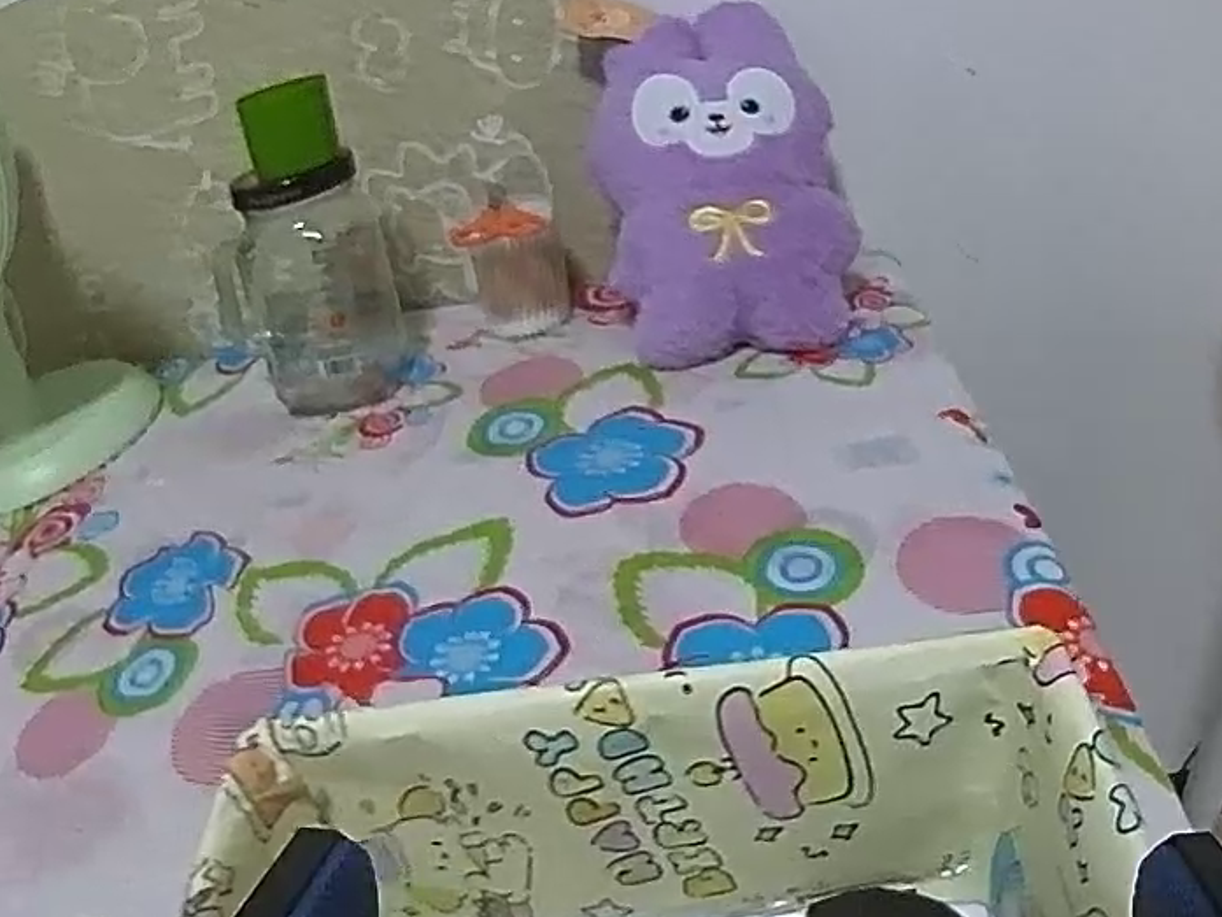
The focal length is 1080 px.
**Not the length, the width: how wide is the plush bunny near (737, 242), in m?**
0.125

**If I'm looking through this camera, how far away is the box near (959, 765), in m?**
0.256

